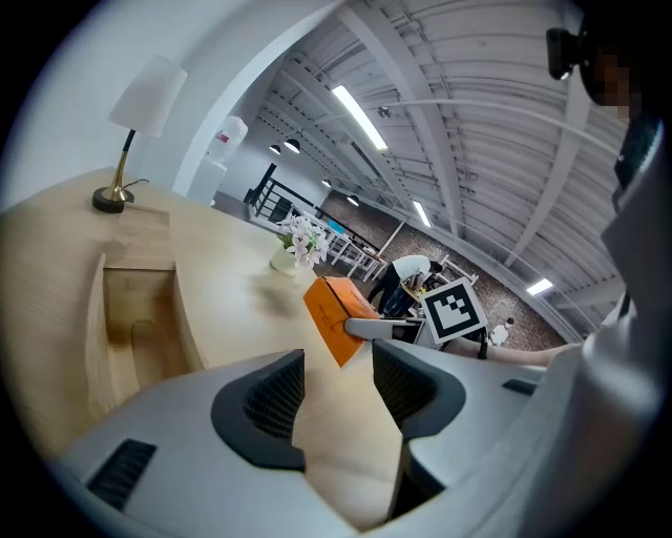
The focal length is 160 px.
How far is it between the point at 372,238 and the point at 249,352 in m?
4.73

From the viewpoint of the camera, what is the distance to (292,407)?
0.236 feet

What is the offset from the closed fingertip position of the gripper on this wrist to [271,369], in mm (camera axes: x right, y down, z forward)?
(-38, -7, -48)

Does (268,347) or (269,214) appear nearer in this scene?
(268,347)

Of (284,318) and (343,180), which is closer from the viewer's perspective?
(284,318)

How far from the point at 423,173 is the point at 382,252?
243.2 centimetres

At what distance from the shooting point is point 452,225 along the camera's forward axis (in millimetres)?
3472

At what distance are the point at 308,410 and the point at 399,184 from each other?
4.69 metres

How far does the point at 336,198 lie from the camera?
16.559 ft

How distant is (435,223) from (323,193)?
3.74 m

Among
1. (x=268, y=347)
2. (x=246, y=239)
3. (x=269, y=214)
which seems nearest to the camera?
(x=268, y=347)

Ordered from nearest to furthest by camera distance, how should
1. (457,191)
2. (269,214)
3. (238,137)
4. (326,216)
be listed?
(238,137), (457,191), (269,214), (326,216)

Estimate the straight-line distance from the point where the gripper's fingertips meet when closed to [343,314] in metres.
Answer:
0.14

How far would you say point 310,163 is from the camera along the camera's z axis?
463.0cm

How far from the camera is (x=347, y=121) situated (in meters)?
2.43

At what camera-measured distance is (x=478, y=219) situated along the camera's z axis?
275.6 centimetres

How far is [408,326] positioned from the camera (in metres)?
0.19

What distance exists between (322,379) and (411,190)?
15.452 ft

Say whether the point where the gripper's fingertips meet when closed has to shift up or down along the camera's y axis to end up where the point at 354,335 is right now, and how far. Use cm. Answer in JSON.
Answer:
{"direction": "down", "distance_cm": 4.9}

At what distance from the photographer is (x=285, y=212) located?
11.809 feet

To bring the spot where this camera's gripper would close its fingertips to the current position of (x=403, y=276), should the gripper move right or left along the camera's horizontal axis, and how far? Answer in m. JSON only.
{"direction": "right", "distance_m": 1.068}

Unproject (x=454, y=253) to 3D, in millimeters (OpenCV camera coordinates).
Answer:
(3214, -369, 3810)

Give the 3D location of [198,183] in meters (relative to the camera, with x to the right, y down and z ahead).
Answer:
(-1.251, -0.755, 1.055)

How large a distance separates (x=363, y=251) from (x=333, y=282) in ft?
11.80

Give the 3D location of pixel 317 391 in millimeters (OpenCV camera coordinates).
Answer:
(-37, 228, 246)

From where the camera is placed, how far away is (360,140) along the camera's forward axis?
9.147 ft
